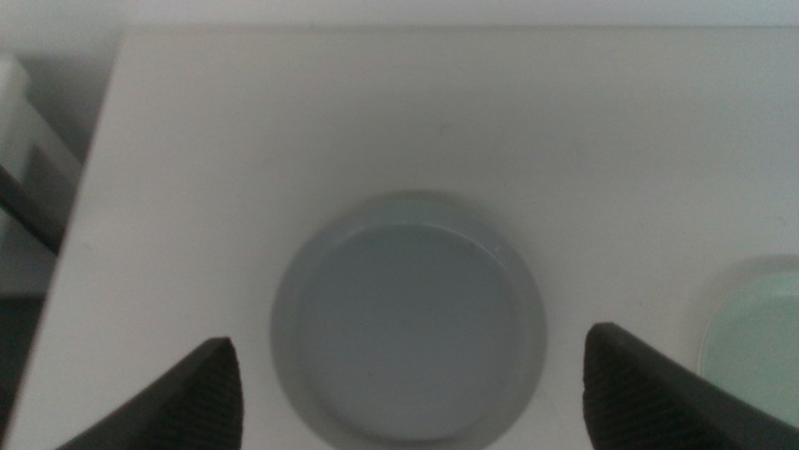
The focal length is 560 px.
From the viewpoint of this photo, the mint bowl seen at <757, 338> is thirty-nine centimetres away.
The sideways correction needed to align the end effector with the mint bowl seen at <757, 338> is twenty-four centimetres to the right.
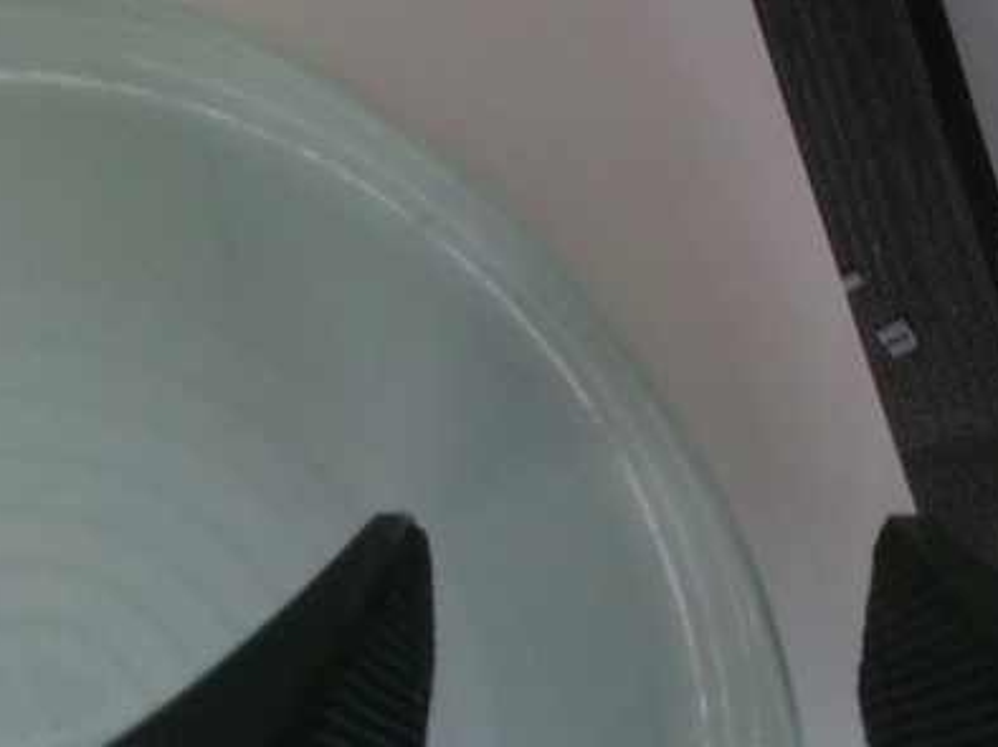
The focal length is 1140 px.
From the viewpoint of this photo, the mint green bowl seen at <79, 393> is fourteen centimetres away.
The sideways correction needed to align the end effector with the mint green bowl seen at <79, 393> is seven centimetres to the left.
